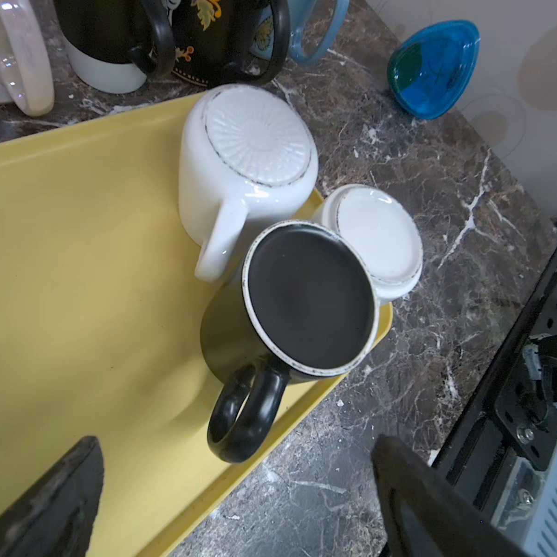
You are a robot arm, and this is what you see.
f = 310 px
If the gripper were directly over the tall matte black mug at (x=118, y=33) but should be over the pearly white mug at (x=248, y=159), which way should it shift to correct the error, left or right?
Right.
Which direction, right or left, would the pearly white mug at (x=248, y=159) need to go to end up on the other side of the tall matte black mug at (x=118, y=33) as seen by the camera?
Left.
